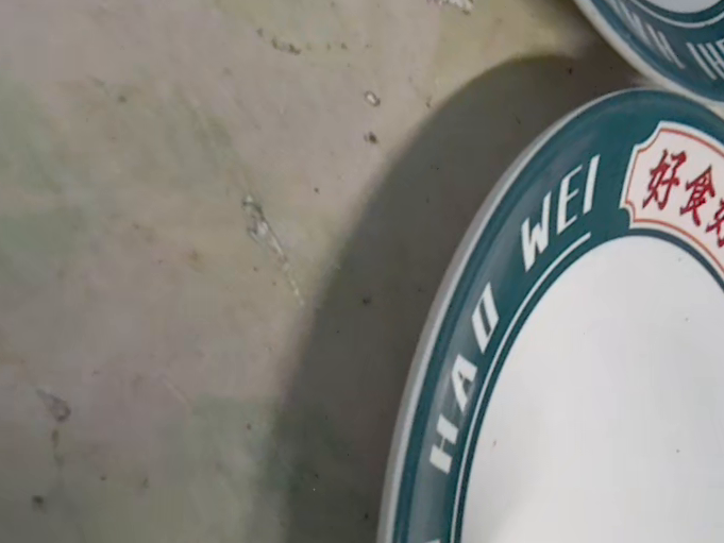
Q1. The surface at (495, 302): less than 20 centimeters from camera? (Y/N)
A1. Y.

Q2. Find the depth of the surface at (502, 57). Report lengths in centimeters. Use a full sentence.
A2. From the lens, the surface at (502, 57) is about 15 centimeters away.

Q3. What's the z-distance of the surface at (177, 334) from the camera (centimeters)? Use a full sentence.
A3. Looking through the camera, the surface at (177, 334) is about 10 centimeters away.

Q4. For this image, is the camera closer to the surface at (382, 28) or not, when compared with the surface at (284, 542)? (Y/N)
A4. N.

Q5. what depth is the surface at (262, 254) at
Report lengths in centimeters. Use a full sentence.
A5. The picture puts the surface at (262, 254) at a depth of 11 centimeters.

Q6. Is the separation between the surface at (226, 75) and the camera under 30 centimeters? (Y/N)
A6. Y.

Q7. Judging from the image, how far is the surface at (495, 302) from the surface at (284, 542) (centimeters)? Use a full sentence.
A7. In the real scene, the surface at (495, 302) and the surface at (284, 542) are separated by 5 centimeters, point to point.

Q8. I need the actual distance from the surface at (502, 57) to the surface at (177, 334), not the on-screen one. Report lengths in centimeters. Use a full sentence.
A8. Measured point to point, the surface at (502, 57) and the surface at (177, 334) are 8 centimeters apart.

